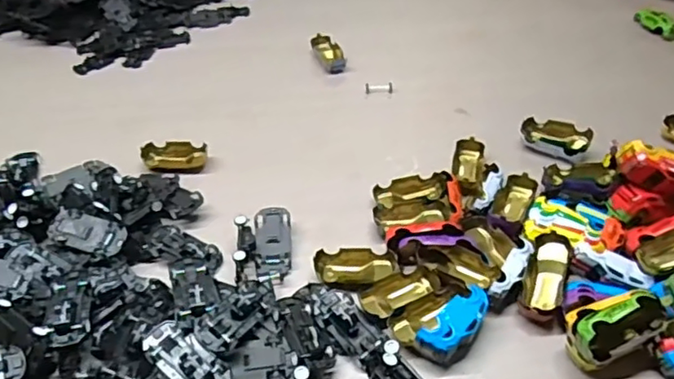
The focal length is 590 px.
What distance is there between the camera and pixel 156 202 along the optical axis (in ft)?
1.67

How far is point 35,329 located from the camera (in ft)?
1.28

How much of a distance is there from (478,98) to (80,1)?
0.53 metres

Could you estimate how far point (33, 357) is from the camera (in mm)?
385

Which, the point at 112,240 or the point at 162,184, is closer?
the point at 112,240

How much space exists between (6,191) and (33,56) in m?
0.31

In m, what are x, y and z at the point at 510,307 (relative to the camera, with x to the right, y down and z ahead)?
(0.133, 0.091, 0.454)

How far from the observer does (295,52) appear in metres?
0.74

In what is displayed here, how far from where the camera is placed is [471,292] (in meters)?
0.43

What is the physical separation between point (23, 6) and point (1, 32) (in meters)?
0.05

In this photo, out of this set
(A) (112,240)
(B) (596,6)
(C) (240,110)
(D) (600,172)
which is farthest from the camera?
(B) (596,6)

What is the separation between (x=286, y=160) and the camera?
0.59 meters

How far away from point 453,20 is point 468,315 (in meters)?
0.47

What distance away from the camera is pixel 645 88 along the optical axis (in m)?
0.69

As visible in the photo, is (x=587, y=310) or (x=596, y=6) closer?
(x=587, y=310)

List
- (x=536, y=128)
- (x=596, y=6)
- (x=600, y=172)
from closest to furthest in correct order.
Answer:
1. (x=600, y=172)
2. (x=536, y=128)
3. (x=596, y=6)

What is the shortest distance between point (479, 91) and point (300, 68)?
8.44 inches

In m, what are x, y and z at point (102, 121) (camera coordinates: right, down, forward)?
(-0.258, -0.074, 0.639)

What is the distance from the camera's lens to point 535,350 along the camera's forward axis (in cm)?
42.7

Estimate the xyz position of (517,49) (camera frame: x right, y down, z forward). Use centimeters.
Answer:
(22.3, -17.4, 73.4)

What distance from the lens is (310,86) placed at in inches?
27.04

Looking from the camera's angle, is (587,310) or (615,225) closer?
(587,310)

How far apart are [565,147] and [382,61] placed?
242mm
